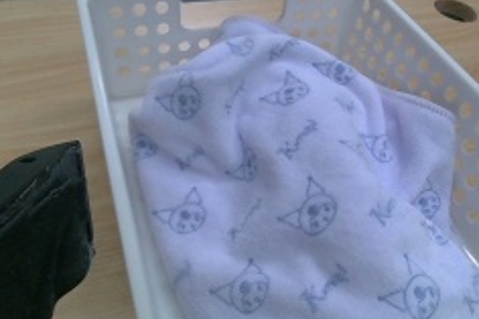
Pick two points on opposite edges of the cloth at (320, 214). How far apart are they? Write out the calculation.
Physical span ≈ 17.8 cm
Endpoints: (160, 251), (451, 184)
Span in pixels = √((451 - 160)² + (251 - 184)²) = 299 px
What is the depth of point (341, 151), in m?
0.231
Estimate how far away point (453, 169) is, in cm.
27.9
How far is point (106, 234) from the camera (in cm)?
25.5
